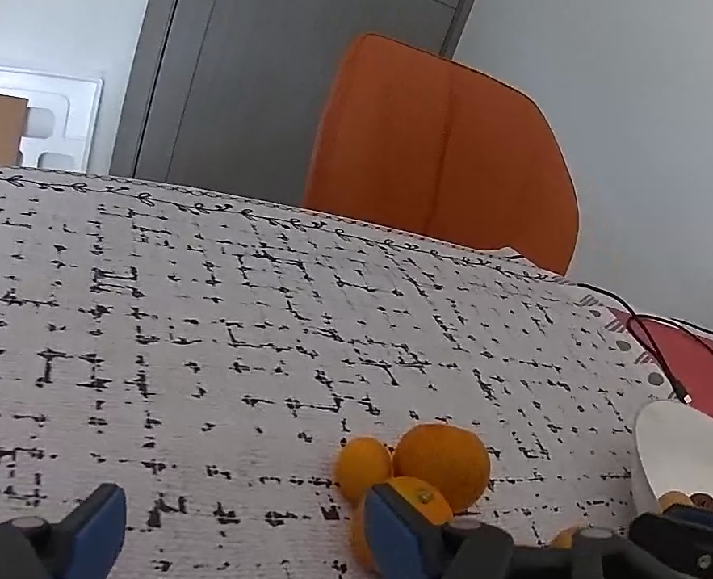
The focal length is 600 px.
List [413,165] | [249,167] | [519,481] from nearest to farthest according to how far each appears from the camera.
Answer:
[519,481], [413,165], [249,167]

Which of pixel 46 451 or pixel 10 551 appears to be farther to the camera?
pixel 46 451

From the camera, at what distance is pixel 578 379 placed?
0.418 meters

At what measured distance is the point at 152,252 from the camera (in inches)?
13.47

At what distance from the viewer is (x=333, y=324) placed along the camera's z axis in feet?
1.135

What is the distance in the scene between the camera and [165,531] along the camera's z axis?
184 millimetres

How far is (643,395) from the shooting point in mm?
449

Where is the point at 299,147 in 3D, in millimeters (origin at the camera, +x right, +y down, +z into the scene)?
(-157, -419, 1735)

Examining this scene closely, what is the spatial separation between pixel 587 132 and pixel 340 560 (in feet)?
4.145

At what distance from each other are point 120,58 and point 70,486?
4.951ft

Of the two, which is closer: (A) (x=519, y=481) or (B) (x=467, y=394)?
(A) (x=519, y=481)

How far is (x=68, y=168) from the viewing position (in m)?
1.476

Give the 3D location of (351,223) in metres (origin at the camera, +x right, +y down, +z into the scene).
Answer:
(-0.003, -0.057, 0.513)

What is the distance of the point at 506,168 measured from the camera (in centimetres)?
87.0

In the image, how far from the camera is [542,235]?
2.884 ft

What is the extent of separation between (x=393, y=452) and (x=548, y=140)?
76.2cm

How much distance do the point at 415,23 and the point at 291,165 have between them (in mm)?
571
